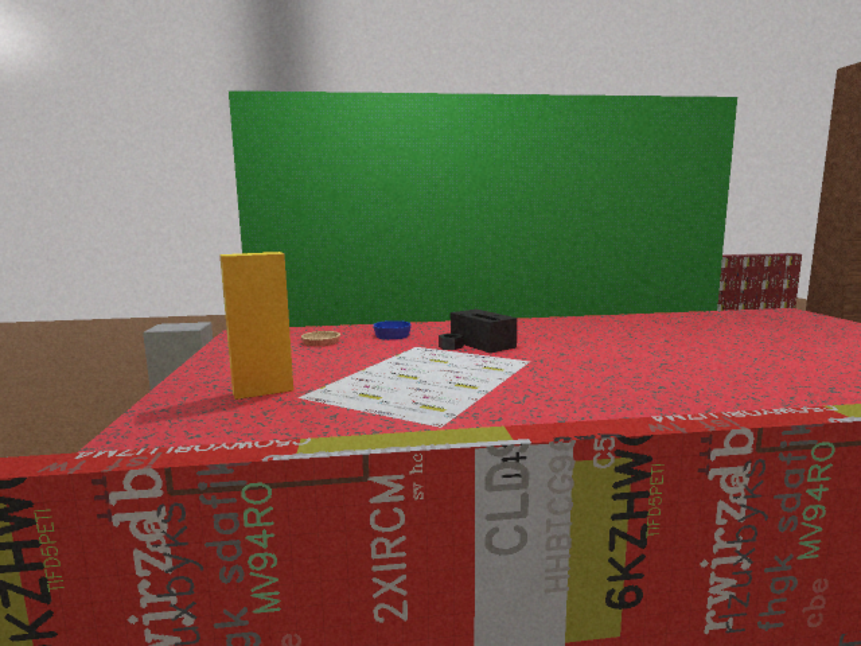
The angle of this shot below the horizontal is 12°.
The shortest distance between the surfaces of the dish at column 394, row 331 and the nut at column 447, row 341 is 8.6 cm.
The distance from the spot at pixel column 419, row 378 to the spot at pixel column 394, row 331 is 24.3 cm.
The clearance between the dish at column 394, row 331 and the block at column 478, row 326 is 8.2 cm.
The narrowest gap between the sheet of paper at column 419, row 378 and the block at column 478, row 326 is 1.8 cm.
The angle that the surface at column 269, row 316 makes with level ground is 90°.
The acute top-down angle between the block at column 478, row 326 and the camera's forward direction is 34°.
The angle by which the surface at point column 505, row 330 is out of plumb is 0°.
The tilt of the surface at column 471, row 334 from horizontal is 90°.
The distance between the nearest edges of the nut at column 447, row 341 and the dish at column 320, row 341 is 18.3 cm.
